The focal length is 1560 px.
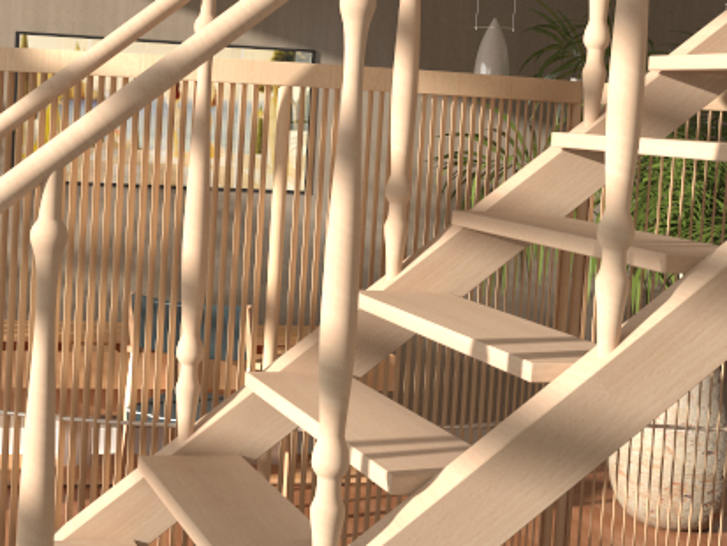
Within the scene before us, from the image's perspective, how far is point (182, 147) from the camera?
10.6ft

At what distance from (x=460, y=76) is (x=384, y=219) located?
35cm

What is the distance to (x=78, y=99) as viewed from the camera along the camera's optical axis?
3.23 m

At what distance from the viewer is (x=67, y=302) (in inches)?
129

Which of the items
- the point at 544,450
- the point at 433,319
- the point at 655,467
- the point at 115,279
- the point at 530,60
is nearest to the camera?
the point at 544,450

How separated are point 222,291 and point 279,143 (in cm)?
33

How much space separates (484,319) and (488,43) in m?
3.44

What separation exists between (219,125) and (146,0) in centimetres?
349

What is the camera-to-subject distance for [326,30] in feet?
22.5

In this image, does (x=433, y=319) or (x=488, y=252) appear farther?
(x=488, y=252)

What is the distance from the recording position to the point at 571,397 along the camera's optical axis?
233 cm

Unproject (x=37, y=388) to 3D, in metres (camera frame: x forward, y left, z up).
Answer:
(2.09, 0.44, -0.16)

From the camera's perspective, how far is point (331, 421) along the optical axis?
223 cm

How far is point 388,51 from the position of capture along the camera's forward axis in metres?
6.95

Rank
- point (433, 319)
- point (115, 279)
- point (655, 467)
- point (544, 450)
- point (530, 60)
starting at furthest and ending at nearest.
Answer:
point (530, 60) → point (655, 467) → point (115, 279) → point (433, 319) → point (544, 450)

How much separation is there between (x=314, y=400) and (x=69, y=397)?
342 cm

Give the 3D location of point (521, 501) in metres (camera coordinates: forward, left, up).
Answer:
(2.32, -0.23, -0.33)

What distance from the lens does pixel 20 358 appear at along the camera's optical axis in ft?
10.8

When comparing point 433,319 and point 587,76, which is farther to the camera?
point 587,76

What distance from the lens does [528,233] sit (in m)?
2.89

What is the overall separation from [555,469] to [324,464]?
351 millimetres

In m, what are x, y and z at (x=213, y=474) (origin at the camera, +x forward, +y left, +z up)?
(2.97, 0.29, -0.38)
